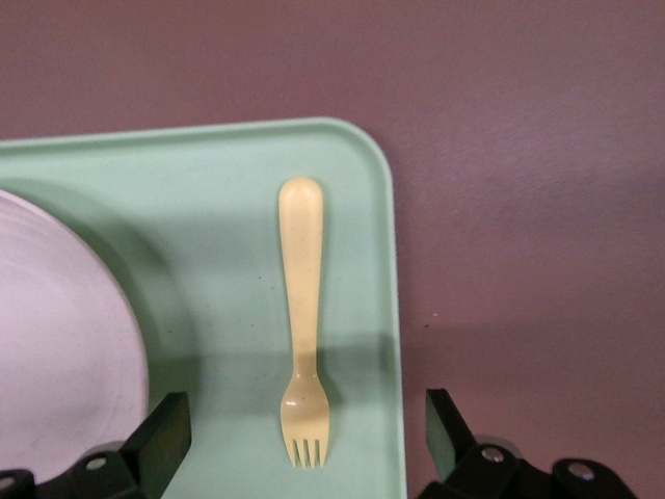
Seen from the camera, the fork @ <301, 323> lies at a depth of 20.8 centimeters.
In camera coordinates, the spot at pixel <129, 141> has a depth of 19.9 centimeters.
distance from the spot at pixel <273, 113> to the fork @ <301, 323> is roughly 10.8 centimeters
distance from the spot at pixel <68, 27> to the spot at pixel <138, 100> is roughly 4.9 centimeters
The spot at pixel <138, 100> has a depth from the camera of 20.3 centimeters.
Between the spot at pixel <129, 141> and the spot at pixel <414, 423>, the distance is 20.9 centimeters.
